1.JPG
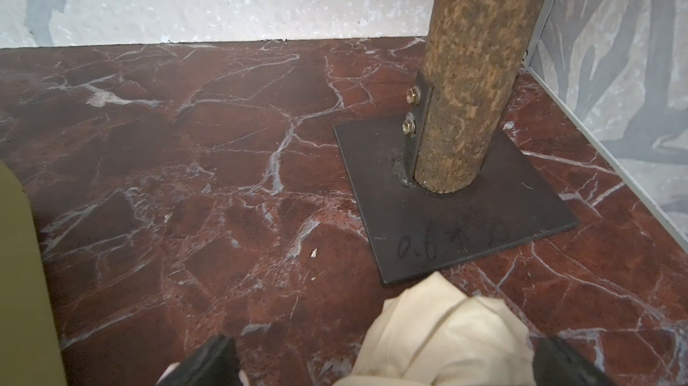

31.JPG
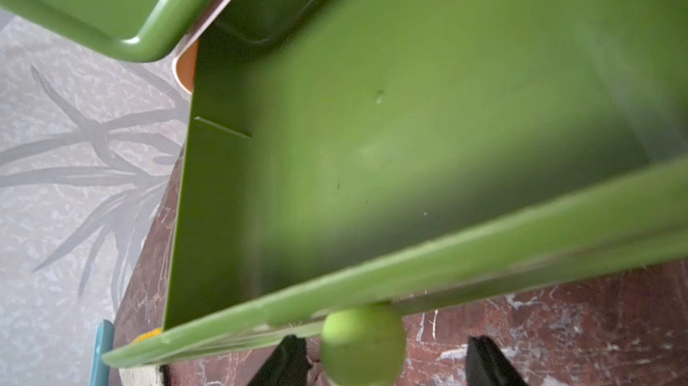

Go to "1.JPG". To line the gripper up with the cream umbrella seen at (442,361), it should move nineteen millimetres to the right and fourteen millimetres down.
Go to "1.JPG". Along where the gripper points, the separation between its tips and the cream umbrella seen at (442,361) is six millimetres.
